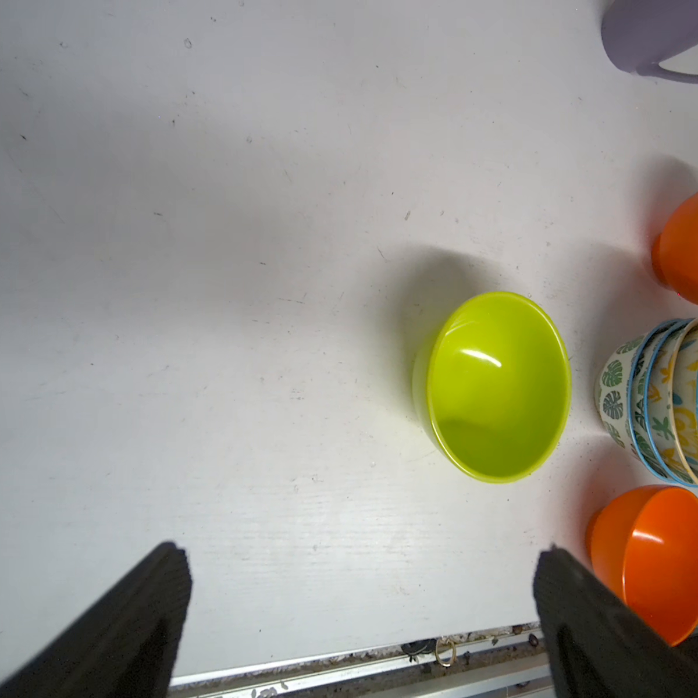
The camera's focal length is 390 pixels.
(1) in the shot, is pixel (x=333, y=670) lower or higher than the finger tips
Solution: Lower
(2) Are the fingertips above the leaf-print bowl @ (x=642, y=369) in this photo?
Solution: No
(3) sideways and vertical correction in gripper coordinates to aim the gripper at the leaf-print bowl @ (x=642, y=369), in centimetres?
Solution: Right by 20.5 cm / down by 6.0 cm
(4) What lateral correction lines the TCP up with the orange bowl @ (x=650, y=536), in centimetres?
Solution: Right by 24.6 cm
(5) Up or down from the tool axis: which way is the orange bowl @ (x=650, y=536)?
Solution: Down
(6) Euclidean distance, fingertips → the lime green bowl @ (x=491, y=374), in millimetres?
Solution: Roughly 216 mm
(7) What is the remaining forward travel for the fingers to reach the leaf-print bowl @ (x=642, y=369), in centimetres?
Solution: Roughly 18.7 cm
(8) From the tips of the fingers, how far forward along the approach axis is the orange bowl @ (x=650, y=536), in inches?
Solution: Roughly 6.6 in
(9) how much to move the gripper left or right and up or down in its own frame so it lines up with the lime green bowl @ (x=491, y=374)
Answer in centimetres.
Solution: Right by 9.2 cm / down by 6.2 cm
